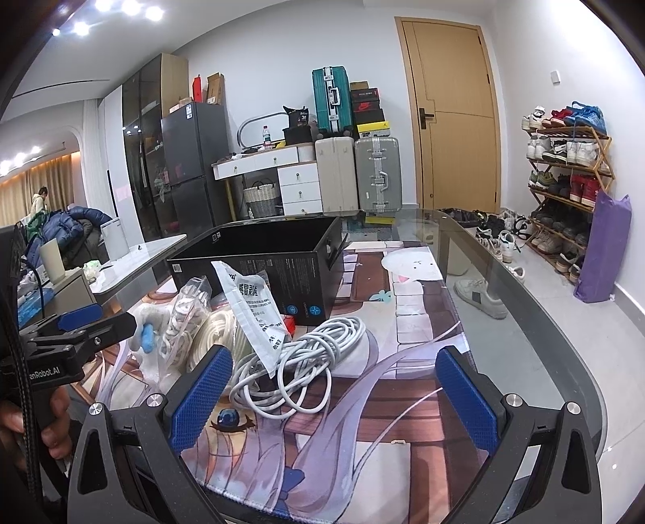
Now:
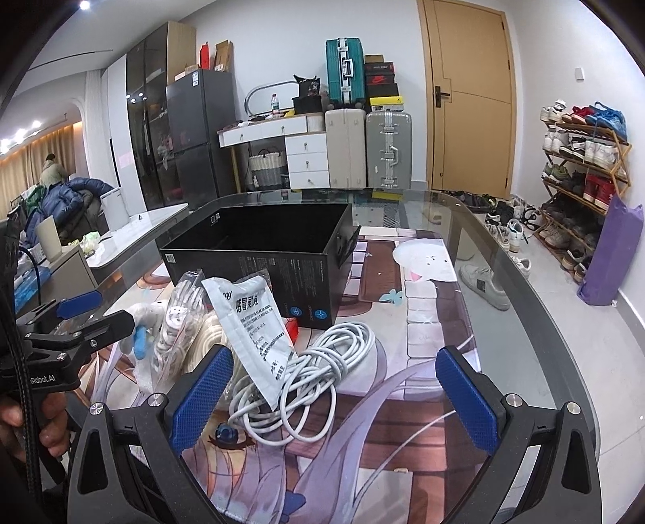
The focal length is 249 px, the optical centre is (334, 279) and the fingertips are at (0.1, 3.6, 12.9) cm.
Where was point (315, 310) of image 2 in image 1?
[310, 306]
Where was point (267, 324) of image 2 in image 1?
[266, 313]
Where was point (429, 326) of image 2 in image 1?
[417, 317]
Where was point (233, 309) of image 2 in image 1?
[237, 288]
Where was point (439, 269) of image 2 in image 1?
[425, 271]
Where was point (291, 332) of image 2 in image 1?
[289, 326]
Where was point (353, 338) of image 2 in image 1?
[346, 329]
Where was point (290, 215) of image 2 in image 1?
[284, 227]
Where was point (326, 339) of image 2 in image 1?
[321, 330]
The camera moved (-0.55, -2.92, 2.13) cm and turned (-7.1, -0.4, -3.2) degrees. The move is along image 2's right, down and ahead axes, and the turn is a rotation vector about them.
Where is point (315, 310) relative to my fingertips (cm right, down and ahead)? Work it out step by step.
In image 1: (310, 306)
Lens distortion: small
With the camera's turn undone = (310, 306) rotated by (7.1, 0.4, 3.2) degrees = (311, 274)
Shift in y = 274 - 310 = -36 px
Pixels from centre = 274 - 279 = -5 px
Depth = (focal length * move down - pixels from centre * move ahead) / shift = (249 * (-2.92) - (-5) * 2.13) / (-36) = (-727.08 - (-10.65)) / (-36) = -716.43 / (-36) = 19.9 cm
Right of the camera = (x - centre x) * depth / focal length = (315 - 334) * 19.9 / 249 = -1.5 cm
Down from the camera = (y - centre y) * depth / focal length = (310 - 279) * 19.9 / 249 = 2.5 cm
Offset = (right, down, depth) - fingertips = (-1.5, 2.5, 19.9) - (0.1, 3.6, 12.9) = (-1.6, -1.1, 7.0) cm
Between the fingers? no
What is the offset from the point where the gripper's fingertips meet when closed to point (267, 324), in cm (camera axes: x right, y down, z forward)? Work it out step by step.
In image 1: (266, 313)
Lens distortion: small
With the camera's turn undone = (266, 313) rotated by (7.1, 0.4, 3.2) degrees = (267, 278)
Shift in y = 278 - 324 = -46 px
Pixels from centre = 278 - 279 = -1 px
Depth = (focal length * move down - pixels from centre * move ahead) / shift = (249 * (-2.92) - (-1) * 2.13) / (-46) = (-727.08 - (-2.13)) / (-46) = -724.95 / (-46) = 15.8 cm
Right of the camera ~ -4.5 cm
Down from the camera ~ 2.9 cm
Offset = (right, down, depth) - fingertips = (-4.5, 2.9, 15.8) - (0.1, 3.6, 12.9) = (-4.6, -0.7, 2.9) cm
Between the fingers? no
